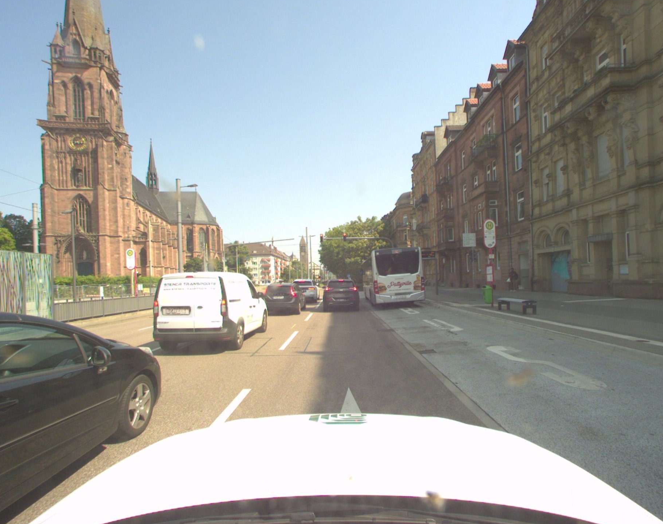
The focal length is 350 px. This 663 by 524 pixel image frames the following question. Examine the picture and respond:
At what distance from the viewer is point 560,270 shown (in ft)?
73.8

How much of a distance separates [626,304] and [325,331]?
465 inches

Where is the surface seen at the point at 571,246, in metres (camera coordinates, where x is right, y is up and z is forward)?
(13.63, 0.86, 20.11)

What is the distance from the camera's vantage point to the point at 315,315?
16.0m

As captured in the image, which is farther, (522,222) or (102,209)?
(102,209)

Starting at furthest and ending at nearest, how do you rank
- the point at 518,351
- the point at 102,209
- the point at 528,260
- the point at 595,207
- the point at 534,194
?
1. the point at 102,209
2. the point at 528,260
3. the point at 534,194
4. the point at 595,207
5. the point at 518,351

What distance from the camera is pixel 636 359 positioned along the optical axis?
18.0 ft

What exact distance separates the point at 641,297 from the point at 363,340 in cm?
1380

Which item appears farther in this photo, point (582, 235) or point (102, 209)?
point (102, 209)

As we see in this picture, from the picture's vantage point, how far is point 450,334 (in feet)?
30.0

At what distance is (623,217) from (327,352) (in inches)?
652

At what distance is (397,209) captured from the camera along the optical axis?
74938 mm

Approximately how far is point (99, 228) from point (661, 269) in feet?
258

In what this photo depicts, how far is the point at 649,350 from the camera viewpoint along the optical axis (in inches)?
213

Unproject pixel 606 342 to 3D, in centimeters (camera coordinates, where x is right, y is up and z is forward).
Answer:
(494, -143, 627)

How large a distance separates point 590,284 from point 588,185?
5.06 meters

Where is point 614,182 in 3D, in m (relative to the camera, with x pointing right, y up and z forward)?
(13.18, 3.64, 16.65)

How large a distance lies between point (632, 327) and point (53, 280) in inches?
727

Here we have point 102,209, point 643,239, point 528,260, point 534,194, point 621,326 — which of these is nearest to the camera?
point 621,326

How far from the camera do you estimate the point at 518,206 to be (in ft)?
86.3

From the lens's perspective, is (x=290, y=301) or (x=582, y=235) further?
(x=582, y=235)

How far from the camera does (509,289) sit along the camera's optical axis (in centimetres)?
2685

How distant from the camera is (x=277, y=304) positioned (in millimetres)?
15835
